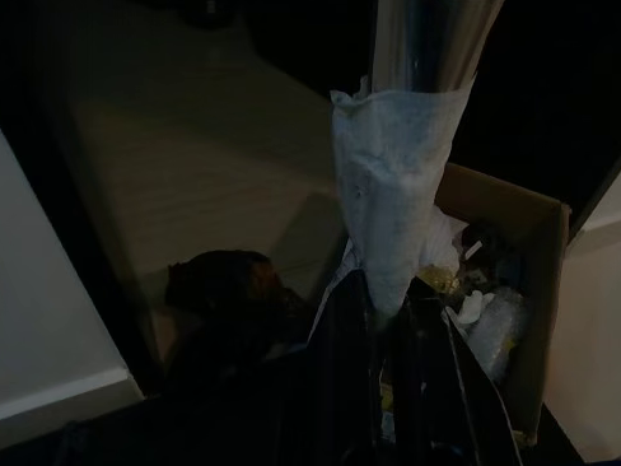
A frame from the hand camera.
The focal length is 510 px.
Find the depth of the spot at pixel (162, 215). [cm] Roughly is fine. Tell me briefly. From the viewpoint of this photo, the spot at pixel (162, 215) is 84 centimetres away.
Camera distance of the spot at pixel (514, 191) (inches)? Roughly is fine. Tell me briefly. The spot at pixel (514, 191) lies at roughly 29 inches from the camera.
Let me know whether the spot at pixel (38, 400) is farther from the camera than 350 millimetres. yes
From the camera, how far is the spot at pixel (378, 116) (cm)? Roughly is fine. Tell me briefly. From the viewpoint of this photo, the spot at pixel (378, 116) is 6 centimetres away.
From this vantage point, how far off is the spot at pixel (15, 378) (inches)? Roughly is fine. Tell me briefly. The spot at pixel (15, 378) has a depth from the camera of 22 inches.
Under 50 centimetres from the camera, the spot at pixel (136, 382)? no
